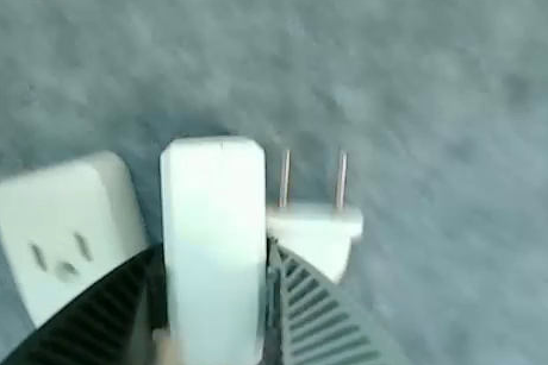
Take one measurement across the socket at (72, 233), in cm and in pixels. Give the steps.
Real span ≈ 3.6 cm
Edge pixels: (8, 257), (137, 209)
Span in the image = √((137 - 8)² + (257 - 209)²) = 138 px
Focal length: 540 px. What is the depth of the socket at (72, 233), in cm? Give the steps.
Depth = focal length × real span / span in the image = 540 × 3.6 / 138 = 14.1 cm
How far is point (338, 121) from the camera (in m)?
0.134
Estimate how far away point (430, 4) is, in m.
0.124
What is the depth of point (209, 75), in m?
0.138
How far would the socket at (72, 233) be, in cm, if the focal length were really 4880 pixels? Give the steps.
Depth = focal length × real span / span in the image = 4880 × 3.6 / 138 = 127.3 cm
